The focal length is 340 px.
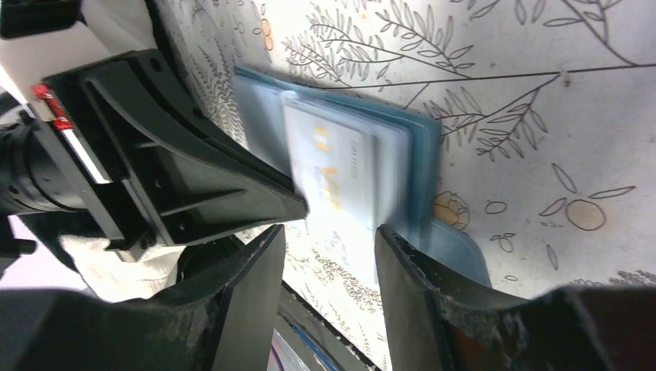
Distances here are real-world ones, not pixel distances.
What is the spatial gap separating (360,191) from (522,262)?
0.222ft

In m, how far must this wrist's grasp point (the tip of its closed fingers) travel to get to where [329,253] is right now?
0.052

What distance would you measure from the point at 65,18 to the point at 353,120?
0.152 metres

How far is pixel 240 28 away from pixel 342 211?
0.435ft

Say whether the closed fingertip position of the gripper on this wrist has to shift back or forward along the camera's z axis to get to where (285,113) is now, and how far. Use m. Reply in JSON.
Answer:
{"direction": "forward", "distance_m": 0.019}

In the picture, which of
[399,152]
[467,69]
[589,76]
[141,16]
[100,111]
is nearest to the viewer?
[589,76]

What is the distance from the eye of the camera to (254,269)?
3.64 inches

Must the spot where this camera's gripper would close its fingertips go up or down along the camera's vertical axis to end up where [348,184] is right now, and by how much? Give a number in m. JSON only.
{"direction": "up", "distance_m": 0.021}

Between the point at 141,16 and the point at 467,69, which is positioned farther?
the point at 141,16

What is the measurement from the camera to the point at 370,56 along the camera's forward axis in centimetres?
12.9

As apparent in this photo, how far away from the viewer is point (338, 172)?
155mm

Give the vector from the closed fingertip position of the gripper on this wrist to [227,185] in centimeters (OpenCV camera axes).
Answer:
(-5.5, -2.1, 3.3)

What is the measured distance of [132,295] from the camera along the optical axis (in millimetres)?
276

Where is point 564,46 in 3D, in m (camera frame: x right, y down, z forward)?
(0.056, -0.034, 0.079)

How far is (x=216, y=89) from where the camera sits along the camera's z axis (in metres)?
0.283

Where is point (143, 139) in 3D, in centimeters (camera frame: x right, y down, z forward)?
(-9.3, -2.5, 16.5)

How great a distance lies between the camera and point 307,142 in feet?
0.535

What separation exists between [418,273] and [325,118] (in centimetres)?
8.4

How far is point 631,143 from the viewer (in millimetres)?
76

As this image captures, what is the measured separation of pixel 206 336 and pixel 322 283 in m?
0.211

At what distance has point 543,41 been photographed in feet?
0.269

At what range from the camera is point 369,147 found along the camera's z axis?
0.440 ft

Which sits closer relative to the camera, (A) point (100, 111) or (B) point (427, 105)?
(B) point (427, 105)

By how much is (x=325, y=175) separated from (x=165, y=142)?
0.078m

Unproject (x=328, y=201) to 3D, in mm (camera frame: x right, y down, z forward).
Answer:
(-1, 6, 173)

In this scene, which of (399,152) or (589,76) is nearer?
(589,76)

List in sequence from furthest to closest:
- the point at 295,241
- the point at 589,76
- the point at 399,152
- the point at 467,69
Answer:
the point at 295,241 → the point at 399,152 → the point at 467,69 → the point at 589,76
